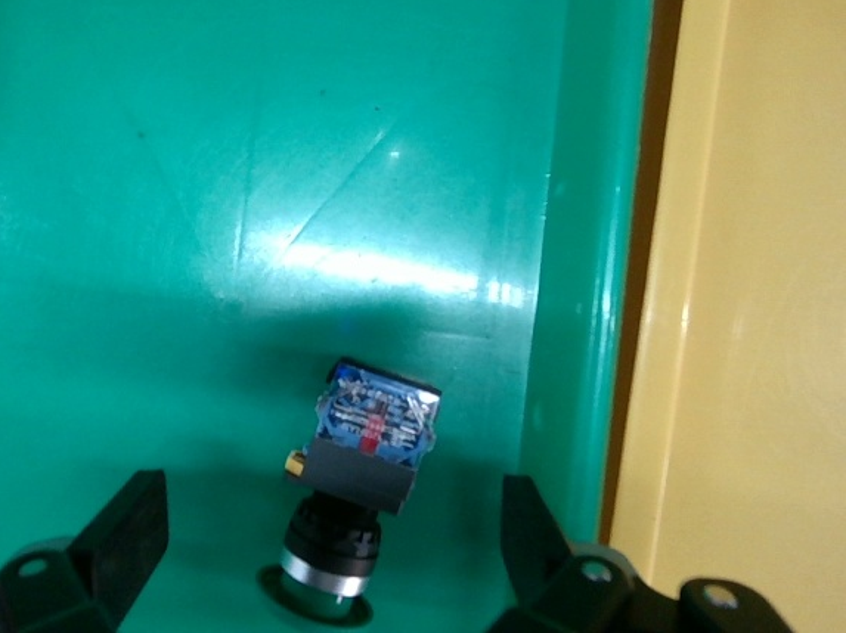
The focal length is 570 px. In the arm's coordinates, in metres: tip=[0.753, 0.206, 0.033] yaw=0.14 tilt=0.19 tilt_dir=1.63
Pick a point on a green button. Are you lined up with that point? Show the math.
Green button: at (371, 434)
Going straight down, the gripper lands at: (340, 480)
Offset right in the picture ≈ 0.010 m
Offset up in the picture ≈ 0.014 m
Picture right, in the arm's axes = (cos(yaw), sin(yaw)) = (cos(0.14), sin(0.14)) = (0.990, 0.140)
Picture up, in the arm's axes = (-sin(yaw), cos(yaw)) = (-0.140, 0.990)
Move = offset right * picture right + offset up * picture up = 0.010 * (0.990, 0.140) + 0.014 * (-0.140, 0.990) = (0.008, 0.015) m
New position = tip + move = (0.753, 0.206) + (0.008, 0.015) = (0.761, 0.221) m
Length of the move = sqrt(0.008^2 + 0.015^2) = 0.017 m
Lined up (within 0.02 m)? 0.017 < 0.02, so yes
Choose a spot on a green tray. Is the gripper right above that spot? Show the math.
Green tray: at (197, 146)
Going straight down, the gripper lands at: (340, 480)
Offset right in the picture ≈ -0.051 m
Offset up in the picture ≈ 0.111 m
Picture right, in the arm's axes = (cos(yaw), sin(yaw)) = (cos(0.14), sin(0.14)) = (0.990, 0.140)
Picture up, in the arm's axes = (-sin(yaw), cos(yaw)) = (-0.140, 0.990)
Move = offset right * picture right + offset up * picture up = -0.051 * (0.990, 0.140) + 0.111 * (-0.140, 0.990) = (-0.066, 0.103) m
New position = tip + move = (0.753, 0.206) + (-0.066, 0.103) = (0.687, 0.309) m
Length of the move = sqrt((-0.066)^2 + 0.103^2) = 0.122 m
Lined up (within 0.02 m)? 0.122 >= 0.02, so no
